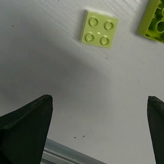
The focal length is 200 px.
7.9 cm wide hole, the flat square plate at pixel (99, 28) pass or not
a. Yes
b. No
a
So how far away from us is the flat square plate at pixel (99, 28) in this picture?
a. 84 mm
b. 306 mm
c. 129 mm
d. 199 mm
d
